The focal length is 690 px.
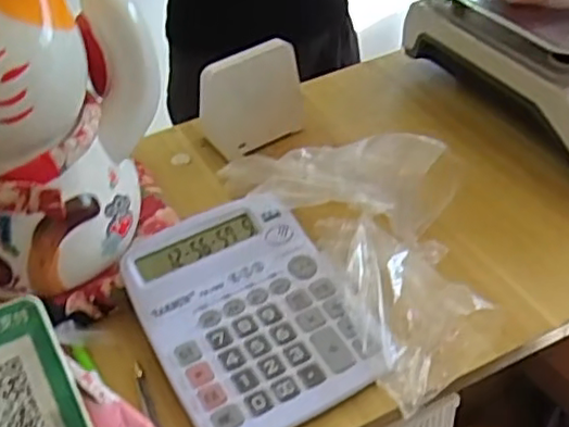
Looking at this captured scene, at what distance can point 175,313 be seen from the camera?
491 millimetres

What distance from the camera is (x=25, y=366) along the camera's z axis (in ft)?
1.347

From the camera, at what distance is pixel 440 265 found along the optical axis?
1.727 feet

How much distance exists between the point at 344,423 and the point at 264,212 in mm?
177

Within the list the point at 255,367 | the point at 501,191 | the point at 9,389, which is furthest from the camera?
the point at 501,191

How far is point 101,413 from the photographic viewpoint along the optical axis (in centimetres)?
44.7

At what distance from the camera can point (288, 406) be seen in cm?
44.2

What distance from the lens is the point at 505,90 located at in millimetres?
625

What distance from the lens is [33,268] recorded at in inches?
19.17

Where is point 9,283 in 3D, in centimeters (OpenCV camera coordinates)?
(-19.6, 4.9, 49.0)

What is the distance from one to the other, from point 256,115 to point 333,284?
0.709 feet

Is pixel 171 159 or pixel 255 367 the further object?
pixel 171 159

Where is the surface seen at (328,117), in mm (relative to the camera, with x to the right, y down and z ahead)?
(44, -96, 696)

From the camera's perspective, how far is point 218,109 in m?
0.639

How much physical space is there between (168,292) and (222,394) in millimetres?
92

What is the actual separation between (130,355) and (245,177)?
7.72 inches

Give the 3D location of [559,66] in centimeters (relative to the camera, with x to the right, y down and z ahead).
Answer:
(22.7, -12.1, 57.7)

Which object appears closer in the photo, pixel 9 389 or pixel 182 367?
pixel 9 389

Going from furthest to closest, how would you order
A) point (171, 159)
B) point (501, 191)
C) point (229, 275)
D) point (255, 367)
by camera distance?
1. point (171, 159)
2. point (501, 191)
3. point (229, 275)
4. point (255, 367)

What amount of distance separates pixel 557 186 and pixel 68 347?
409 mm

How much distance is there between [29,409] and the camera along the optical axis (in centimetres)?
40.2

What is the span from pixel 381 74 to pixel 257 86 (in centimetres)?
17.6

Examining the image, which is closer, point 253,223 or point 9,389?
point 9,389
